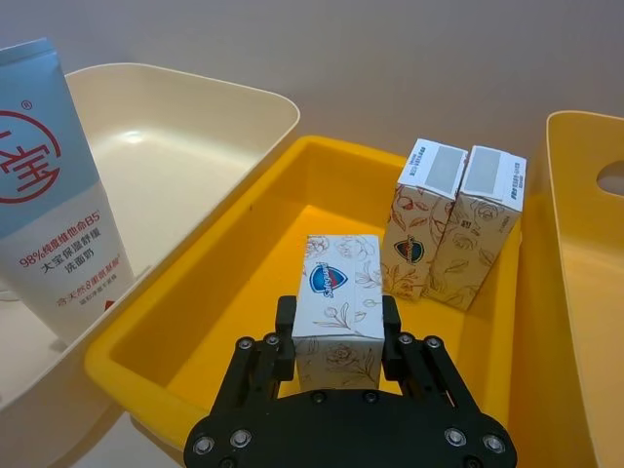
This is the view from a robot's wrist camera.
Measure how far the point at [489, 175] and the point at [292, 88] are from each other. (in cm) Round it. About 21 centimetres.
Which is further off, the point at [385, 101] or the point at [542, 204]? The point at [385, 101].
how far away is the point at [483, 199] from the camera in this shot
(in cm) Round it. About 22 centimetres.
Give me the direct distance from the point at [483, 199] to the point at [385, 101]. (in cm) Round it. About 16 centimetres.
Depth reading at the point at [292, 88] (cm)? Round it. About 36 centimetres.
